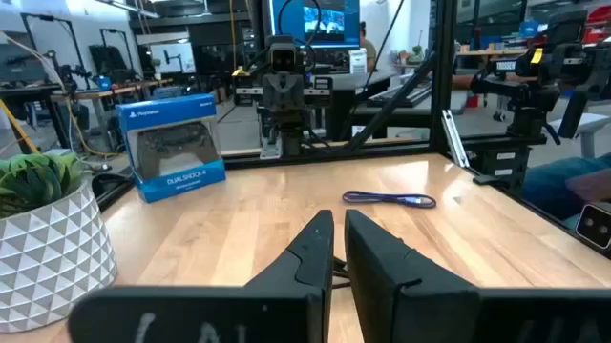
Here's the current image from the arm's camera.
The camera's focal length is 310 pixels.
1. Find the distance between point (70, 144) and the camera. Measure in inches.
Around 148.9 inches
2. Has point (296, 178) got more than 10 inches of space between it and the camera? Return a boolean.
True
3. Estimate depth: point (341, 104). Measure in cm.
Around 103.1 centimetres
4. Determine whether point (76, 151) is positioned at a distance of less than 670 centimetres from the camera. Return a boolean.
True
